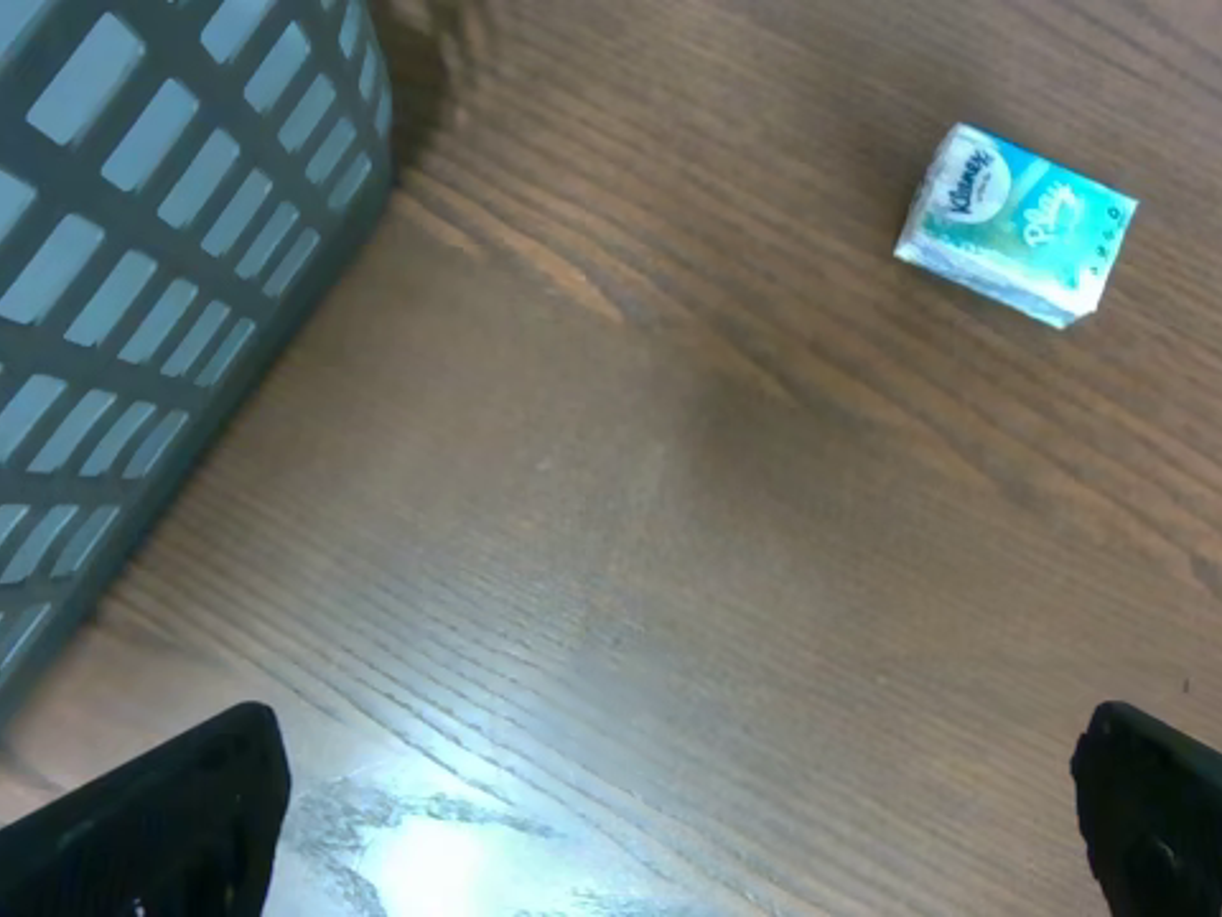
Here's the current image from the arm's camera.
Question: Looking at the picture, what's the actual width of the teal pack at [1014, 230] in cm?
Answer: ~5.2 cm

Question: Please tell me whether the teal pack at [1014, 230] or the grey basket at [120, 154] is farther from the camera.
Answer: the teal pack

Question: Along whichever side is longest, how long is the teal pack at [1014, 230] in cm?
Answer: ~7.5 cm

